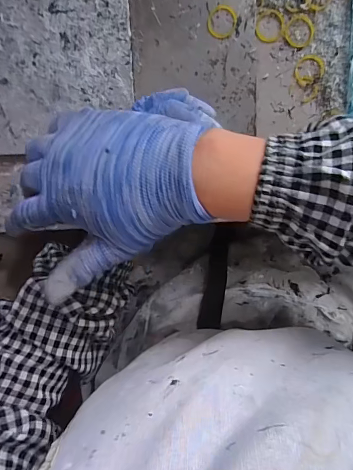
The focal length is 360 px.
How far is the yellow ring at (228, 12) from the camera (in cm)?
35.3
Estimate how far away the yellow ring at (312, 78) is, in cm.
36.7
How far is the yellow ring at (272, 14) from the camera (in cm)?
36.3
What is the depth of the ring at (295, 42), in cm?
36.2
